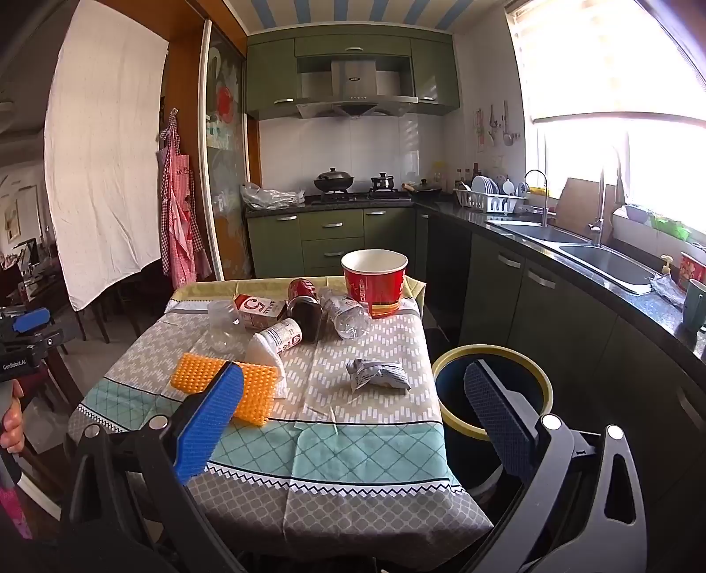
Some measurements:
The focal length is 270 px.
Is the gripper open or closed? wide open
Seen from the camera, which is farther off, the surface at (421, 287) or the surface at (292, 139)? surface at (292, 139)
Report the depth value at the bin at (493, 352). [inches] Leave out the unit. 19.1
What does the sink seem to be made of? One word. metal
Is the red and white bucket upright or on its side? upright
